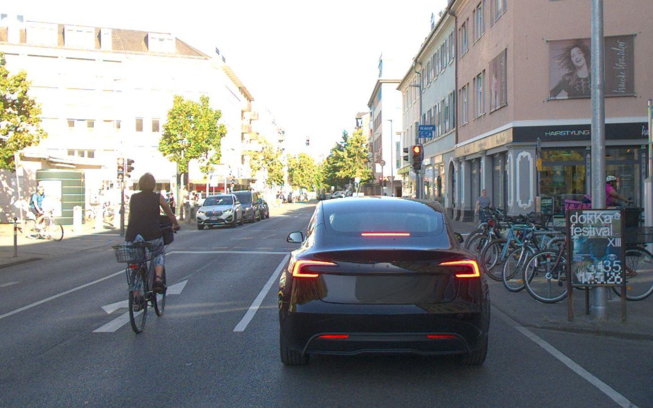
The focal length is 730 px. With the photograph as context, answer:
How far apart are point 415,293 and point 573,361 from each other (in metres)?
1.86

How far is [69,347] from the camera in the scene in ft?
24.1

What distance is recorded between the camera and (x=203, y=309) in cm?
968

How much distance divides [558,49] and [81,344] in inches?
898

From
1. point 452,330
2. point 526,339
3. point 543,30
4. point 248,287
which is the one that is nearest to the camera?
point 452,330

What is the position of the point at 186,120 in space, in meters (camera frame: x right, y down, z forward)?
(-8.37, -4.73, 43.68)

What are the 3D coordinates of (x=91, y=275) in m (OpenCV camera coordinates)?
(-4.74, 1.36, 14.91)

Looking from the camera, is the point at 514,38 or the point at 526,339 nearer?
the point at 526,339

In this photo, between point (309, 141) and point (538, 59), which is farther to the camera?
point (309, 141)

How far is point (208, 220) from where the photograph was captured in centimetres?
3422

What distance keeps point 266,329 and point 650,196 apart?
9769 mm

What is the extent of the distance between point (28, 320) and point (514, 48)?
71.9 feet

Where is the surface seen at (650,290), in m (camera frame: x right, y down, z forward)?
(4.58, 1.17, 10.11)

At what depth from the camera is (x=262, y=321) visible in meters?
8.77

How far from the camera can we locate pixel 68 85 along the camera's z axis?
260ft

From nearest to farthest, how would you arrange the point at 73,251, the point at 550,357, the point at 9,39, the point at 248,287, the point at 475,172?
the point at 550,357
the point at 248,287
the point at 73,251
the point at 475,172
the point at 9,39

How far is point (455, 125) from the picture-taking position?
4017 centimetres

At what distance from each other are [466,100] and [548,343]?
30312mm

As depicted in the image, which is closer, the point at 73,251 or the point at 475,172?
the point at 73,251

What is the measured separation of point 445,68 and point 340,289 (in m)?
39.3

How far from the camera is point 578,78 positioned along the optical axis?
26290mm

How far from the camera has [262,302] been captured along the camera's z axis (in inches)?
406

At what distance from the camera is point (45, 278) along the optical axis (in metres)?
14.6
